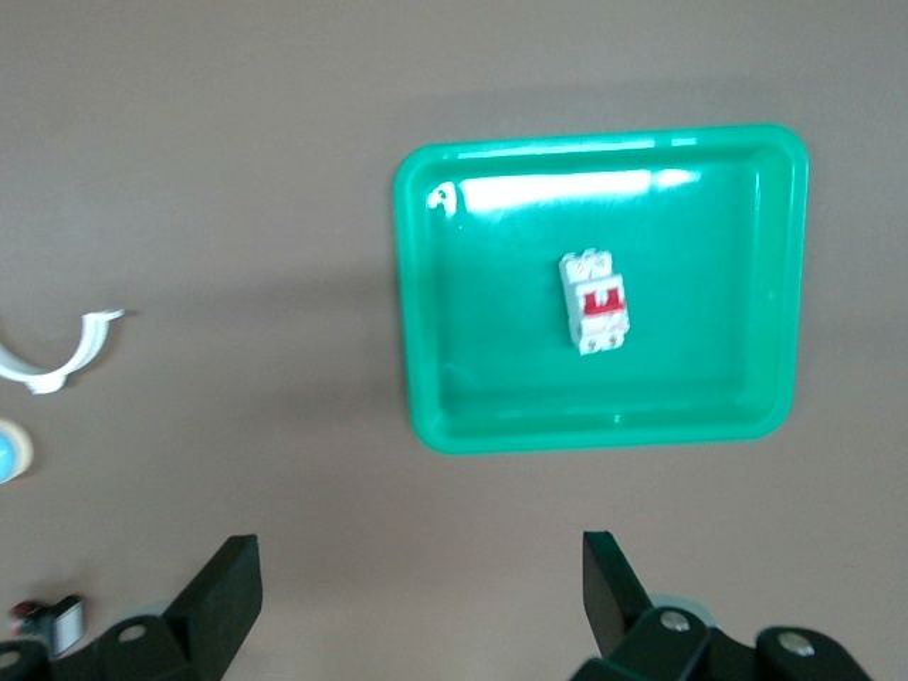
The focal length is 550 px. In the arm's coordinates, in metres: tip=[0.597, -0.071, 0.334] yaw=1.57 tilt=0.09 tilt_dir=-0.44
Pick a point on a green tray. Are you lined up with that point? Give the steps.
Green tray: pixel (695, 212)
Spot straight below the gripper: (455, 336)
Error right in the picture ≈ 0.207 m
Error up in the picture ≈ 0.108 m
Picture right, in the arm's axes = (cos(yaw), sin(yaw)) = (cos(1.57), sin(1.57)) = (0.001, 1.000)
Picture up, in the arm's axes = (-sin(yaw), cos(yaw)) = (-1.000, 0.001)
Move = error right × picture right + error up × picture up = 0.207 × (0.001, 1.000) + 0.108 × (-1.000, 0.001) = (-0.108, 0.207) m
New position = tip + move = (0.597, -0.071) + (-0.108, 0.207) = (0.489, 0.136) m
Distance to move = √((-0.108)² + 0.207²) = 0.233 m
Lined up (within 0.02 m)? 0.233 ≥ 0.02, so no
